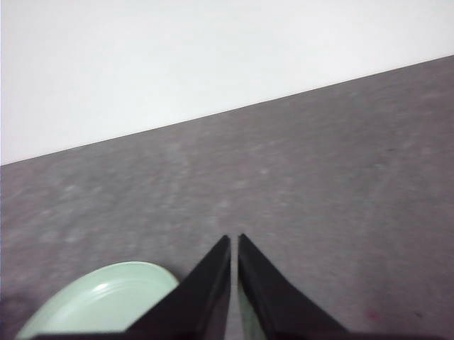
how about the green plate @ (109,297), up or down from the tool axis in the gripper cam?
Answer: down
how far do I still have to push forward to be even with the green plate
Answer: 200 millimetres
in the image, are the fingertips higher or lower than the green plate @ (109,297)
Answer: higher
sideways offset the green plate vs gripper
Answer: 148 millimetres left
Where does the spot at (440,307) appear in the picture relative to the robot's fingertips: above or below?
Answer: below
